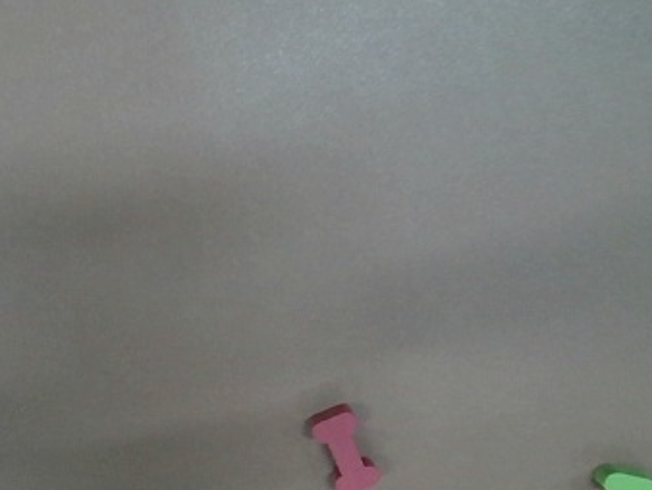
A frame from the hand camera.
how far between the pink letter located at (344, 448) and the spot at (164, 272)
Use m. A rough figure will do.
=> About 0.09 metres.
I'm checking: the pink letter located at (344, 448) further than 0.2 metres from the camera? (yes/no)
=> Yes.
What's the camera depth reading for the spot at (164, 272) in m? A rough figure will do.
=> About 0.26 metres.
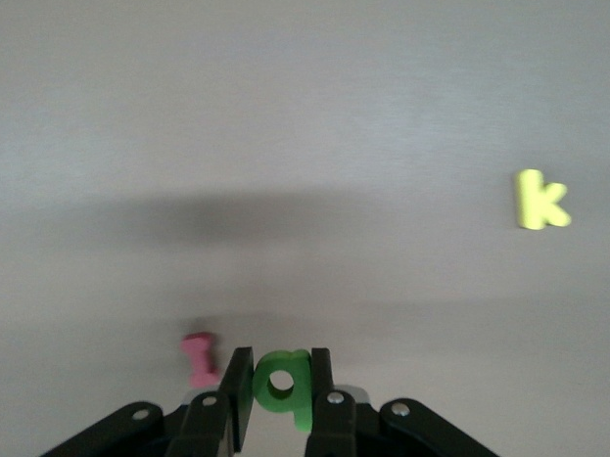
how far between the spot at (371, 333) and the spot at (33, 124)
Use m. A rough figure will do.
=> About 0.23 metres.
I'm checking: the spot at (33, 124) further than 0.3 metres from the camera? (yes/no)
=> No.
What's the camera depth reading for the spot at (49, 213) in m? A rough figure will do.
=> About 0.23 metres.
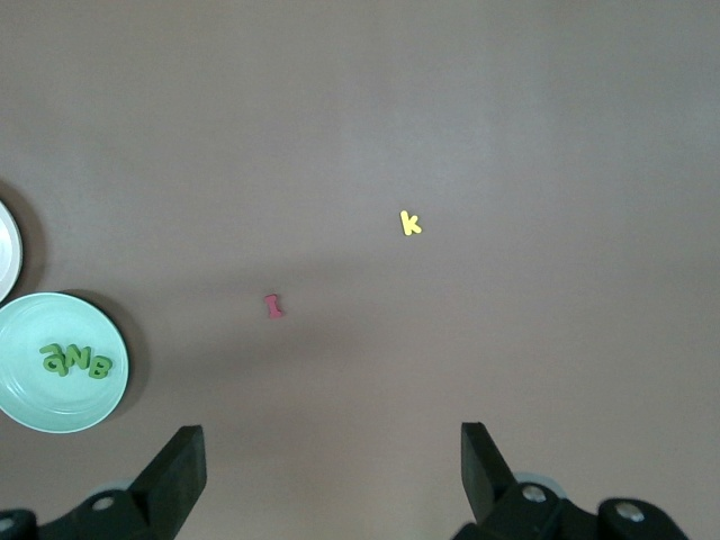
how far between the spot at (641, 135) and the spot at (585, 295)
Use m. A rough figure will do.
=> About 0.23 metres.
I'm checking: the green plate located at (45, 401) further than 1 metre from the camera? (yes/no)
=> No.
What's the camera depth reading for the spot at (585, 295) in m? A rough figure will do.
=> About 0.61 metres.
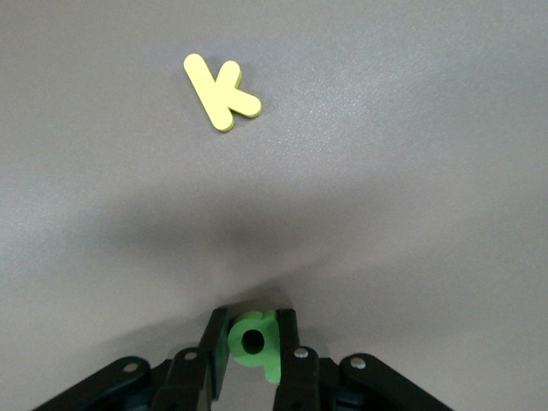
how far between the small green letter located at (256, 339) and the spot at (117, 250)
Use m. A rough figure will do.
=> About 0.08 metres.
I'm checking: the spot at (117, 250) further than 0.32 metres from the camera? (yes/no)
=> No.
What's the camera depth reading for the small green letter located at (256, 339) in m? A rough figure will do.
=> About 0.16 metres.
